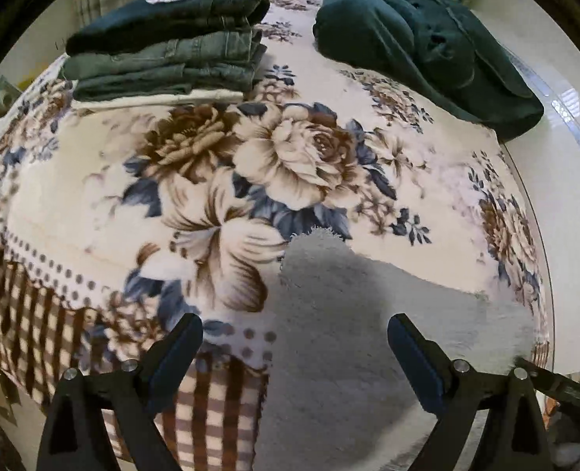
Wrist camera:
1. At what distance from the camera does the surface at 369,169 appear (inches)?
Approx. 12.9 inches
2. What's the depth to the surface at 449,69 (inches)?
Approx. 16.0 inches
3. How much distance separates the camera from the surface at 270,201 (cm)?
Approx. 27.0 centimetres
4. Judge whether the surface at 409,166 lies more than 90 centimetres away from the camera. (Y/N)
N
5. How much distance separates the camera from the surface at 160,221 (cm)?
Approx. 23.1 centimetres
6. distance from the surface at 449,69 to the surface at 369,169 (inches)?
Approx. 18.3 inches
